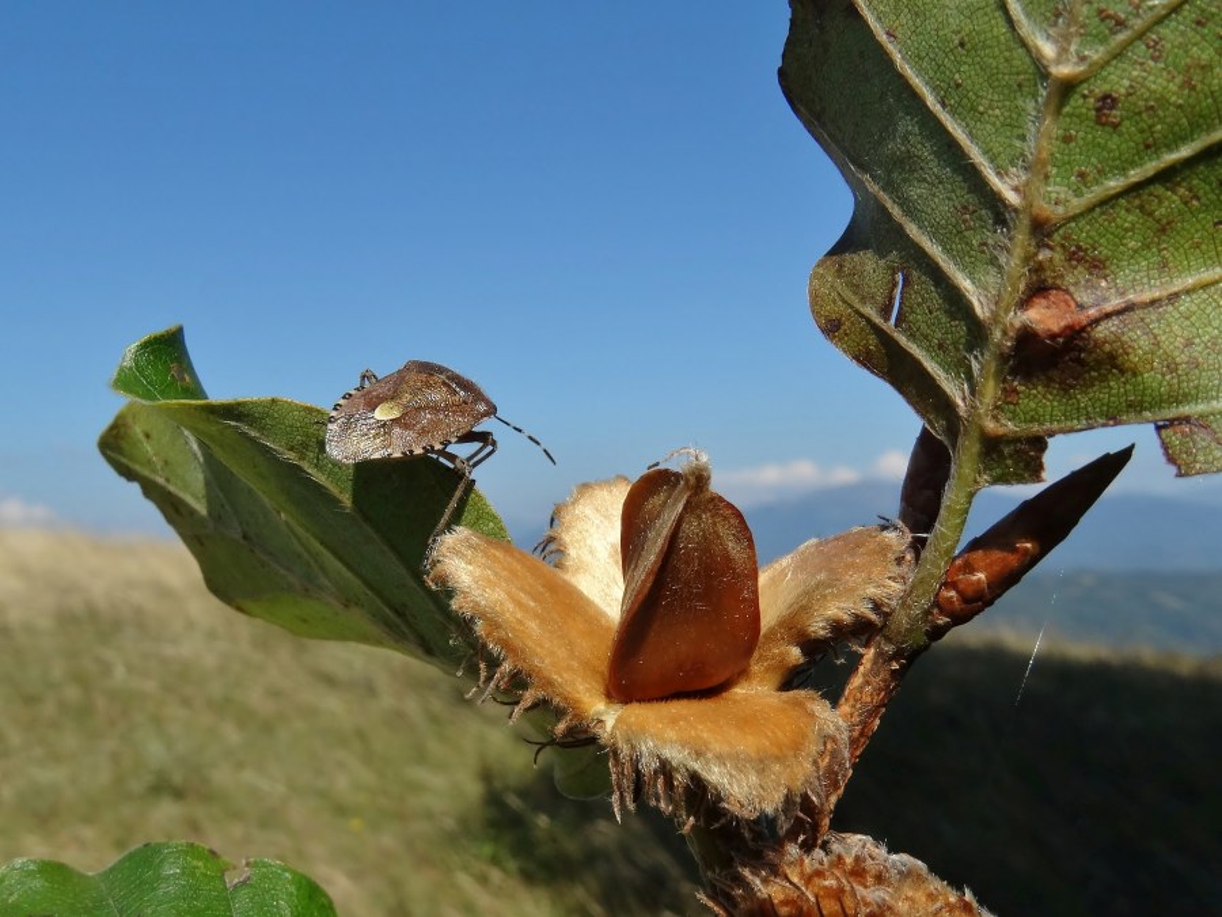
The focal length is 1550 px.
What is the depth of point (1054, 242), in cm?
9.0
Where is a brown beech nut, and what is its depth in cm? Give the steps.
Position in the image: (683, 590)
Edge pixels: (675, 693), (691, 462)
Size in pixels = √((691 − 675)² + (693 − 462)²) = 232 px
Real size ≈ 1.4 cm
Distance = focal length × real size ÷ size in pixels = 1550 × 1.4 ÷ 232 = 9.4 cm
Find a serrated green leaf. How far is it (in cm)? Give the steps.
Position in the image: (298, 520)
Edge pixels: (114, 419), (473, 639)
Size in pixels = √((473 − 114)² + (639 − 419)²) = 421 px
Real size ≈ 2.8 cm
Distance = focal length × real size ÷ size in pixels = 1550 × 2.8 ÷ 421 = 10.3 cm
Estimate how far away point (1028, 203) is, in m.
0.09
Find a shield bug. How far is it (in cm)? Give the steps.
Position in the image: (416, 423)
Edge pixels: (331, 412), (549, 453)
Size in pixels = √((549 − 331)² + (453 − 412)²) = 222 px
Real size ≈ 1.7 cm
Distance = focal length × real size ÷ size in pixels = 1550 × 1.7 ÷ 222 = 11.9 cm
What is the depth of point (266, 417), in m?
0.10
